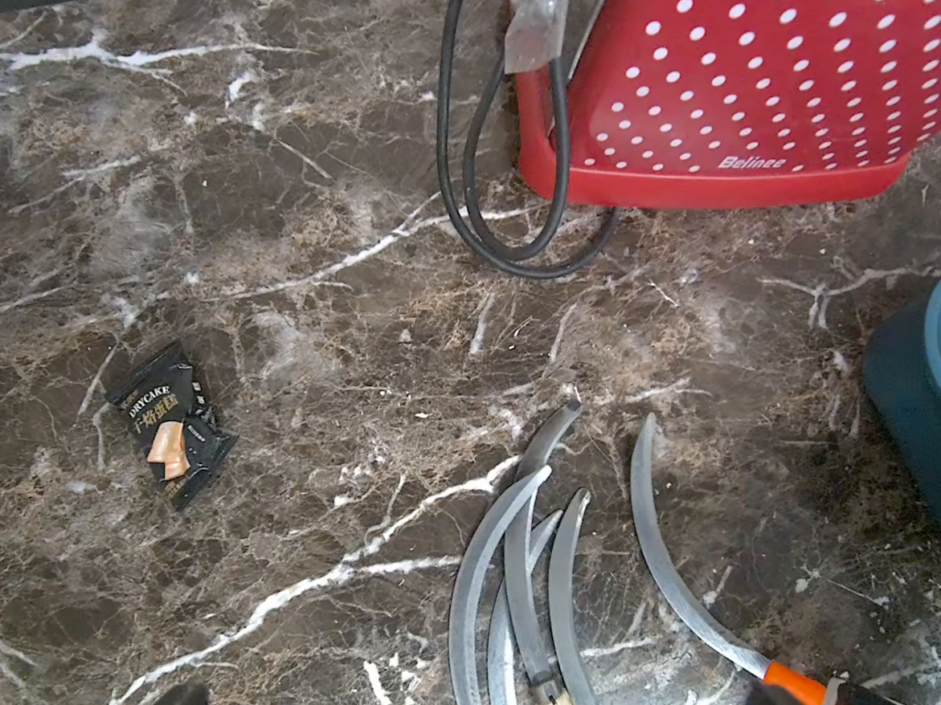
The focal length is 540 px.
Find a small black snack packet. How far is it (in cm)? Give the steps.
Position in the image: (171, 417)
Endpoints: (141, 366), (210, 481)
Size in pixels = sqrt((210 - 141)^2 + (481 - 366)^2) = 134 px
Actual size ≈ 7.6 cm
Distance = focal length * actual size / size in pixels = 540 * 7.6 / 134 = 30.6 cm
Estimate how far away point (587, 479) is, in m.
0.350
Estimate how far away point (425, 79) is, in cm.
38.5
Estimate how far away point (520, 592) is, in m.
0.327
